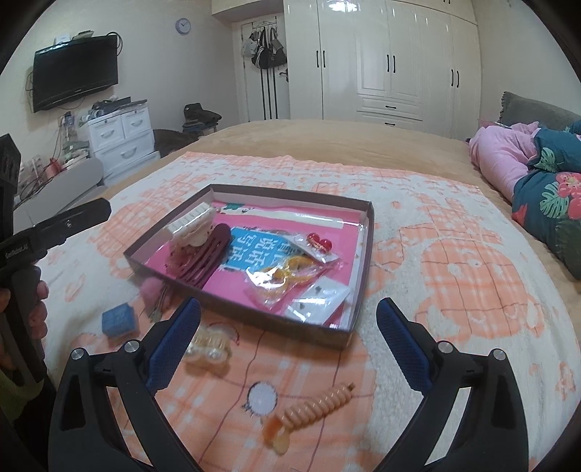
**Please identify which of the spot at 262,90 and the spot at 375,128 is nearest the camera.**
The spot at 375,128

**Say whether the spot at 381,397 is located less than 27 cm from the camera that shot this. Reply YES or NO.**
YES

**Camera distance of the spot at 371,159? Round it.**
63 cm

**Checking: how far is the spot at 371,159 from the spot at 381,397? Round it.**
65 cm

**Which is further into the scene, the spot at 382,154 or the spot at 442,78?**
The spot at 442,78

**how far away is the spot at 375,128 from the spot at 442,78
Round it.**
165 cm

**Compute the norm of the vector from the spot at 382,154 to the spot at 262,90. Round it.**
289 cm

